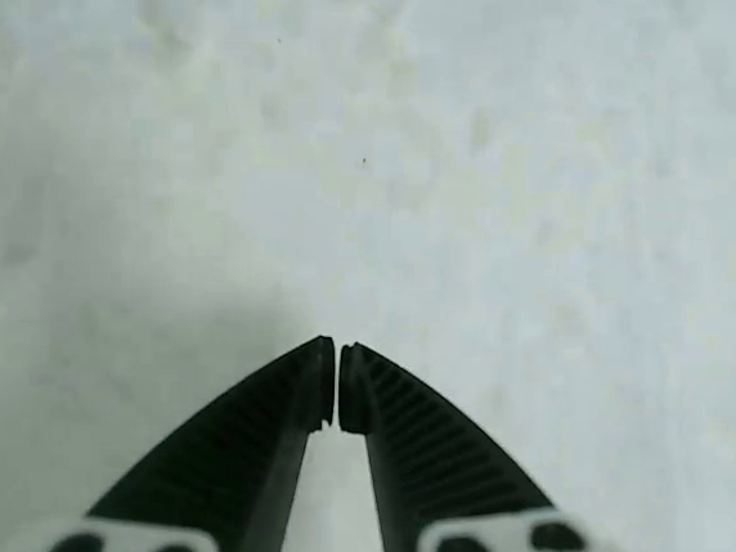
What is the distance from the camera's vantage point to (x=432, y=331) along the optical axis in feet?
0.537

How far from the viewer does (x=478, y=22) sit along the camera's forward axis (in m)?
0.178

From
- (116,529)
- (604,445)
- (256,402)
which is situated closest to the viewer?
(116,529)

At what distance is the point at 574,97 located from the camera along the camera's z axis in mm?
174

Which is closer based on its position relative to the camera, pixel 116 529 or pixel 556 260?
pixel 116 529

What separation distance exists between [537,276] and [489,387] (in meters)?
0.034

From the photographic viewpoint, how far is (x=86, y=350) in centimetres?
16.6

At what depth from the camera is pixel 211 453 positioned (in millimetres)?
95

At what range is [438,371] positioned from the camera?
0.162 meters

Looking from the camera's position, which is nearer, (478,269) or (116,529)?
(116,529)

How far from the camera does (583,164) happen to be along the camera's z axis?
0.559ft

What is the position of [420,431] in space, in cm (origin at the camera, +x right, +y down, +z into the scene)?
(0.9, 2.8, 10.4)

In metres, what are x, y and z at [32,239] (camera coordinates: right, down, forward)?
(-0.099, -0.011, 0.171)

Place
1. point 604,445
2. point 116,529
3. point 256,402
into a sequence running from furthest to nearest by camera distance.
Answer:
1. point 604,445
2. point 256,402
3. point 116,529

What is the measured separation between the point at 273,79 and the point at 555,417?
128mm

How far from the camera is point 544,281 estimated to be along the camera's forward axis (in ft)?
0.543

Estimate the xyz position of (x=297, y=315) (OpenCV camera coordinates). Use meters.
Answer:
(-0.020, 0.011, 0.165)

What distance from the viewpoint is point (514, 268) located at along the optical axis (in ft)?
0.545

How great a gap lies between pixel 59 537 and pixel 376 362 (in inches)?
2.70

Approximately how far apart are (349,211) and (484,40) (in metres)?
0.066

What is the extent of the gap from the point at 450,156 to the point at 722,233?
0.257ft

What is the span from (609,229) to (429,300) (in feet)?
0.179

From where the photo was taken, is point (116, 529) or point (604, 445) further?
point (604, 445)
